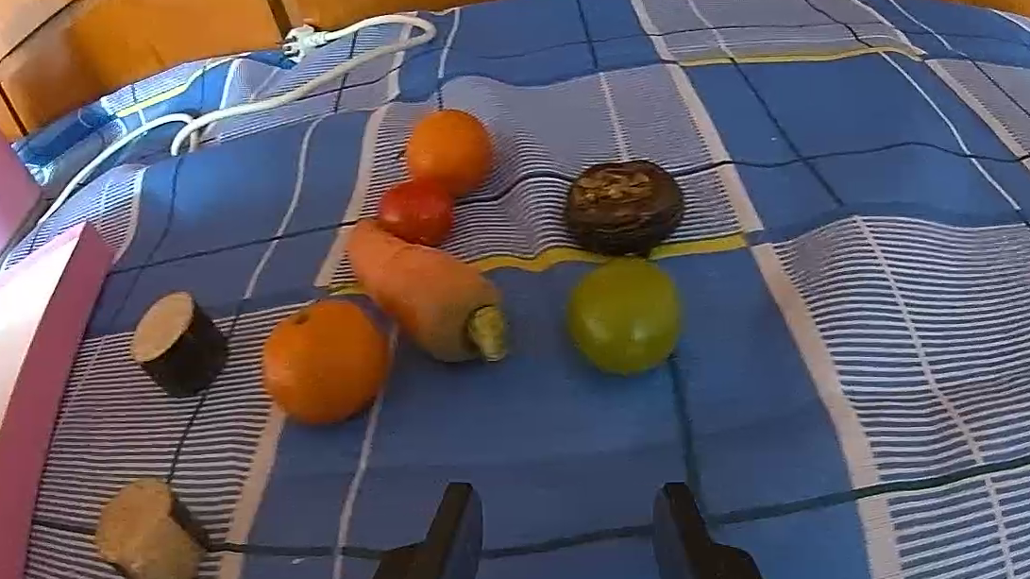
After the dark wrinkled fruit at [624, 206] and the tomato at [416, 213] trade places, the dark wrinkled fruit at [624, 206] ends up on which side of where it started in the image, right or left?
Left.

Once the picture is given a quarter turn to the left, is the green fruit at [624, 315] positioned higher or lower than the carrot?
Higher.

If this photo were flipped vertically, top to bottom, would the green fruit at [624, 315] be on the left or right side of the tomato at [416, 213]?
Right.

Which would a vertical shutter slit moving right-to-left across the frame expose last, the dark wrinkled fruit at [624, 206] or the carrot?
The carrot.

